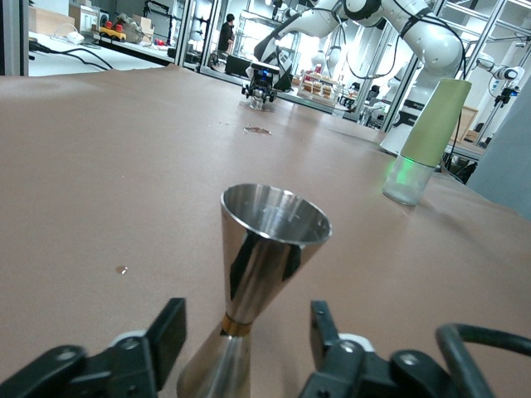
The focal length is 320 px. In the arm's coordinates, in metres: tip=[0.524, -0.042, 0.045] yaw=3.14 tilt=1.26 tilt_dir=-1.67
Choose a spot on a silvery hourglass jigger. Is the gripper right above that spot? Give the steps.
Silvery hourglass jigger: pixel (258, 274)
Going straight down, the gripper lands at: (246, 328)
Offset right in the picture ≈ -0.006 m (as if seen from straight overhead; perspective puts the point's pixel right of the landing spot)
Offset up in the picture ≈ -0.019 m (as if seen from straight overhead; perspective puts the point's pixel above the landing spot)
Picture right, in the arm's axes = (cos(yaw), sin(yaw)) = (cos(3.14), sin(3.14)) = (-1.000, 0.002)
Picture up, in the arm's axes = (-sin(yaw), cos(yaw)) = (-0.002, -1.000)
Move = offset right × picture right + offset up × picture up = -0.006 × (-1.000, 0.002) + (-0.019) × (-0.002, -1.000) = (0.006, 0.019) m
New position = tip + move = (0.524, -0.042) + (0.006, 0.019) = (0.530, -0.023) m
Length of the move = √(0.006² + 0.019²) = 0.01992 m
Lined up (within 0.02 m)? 0.01992 < 0.02, so yes
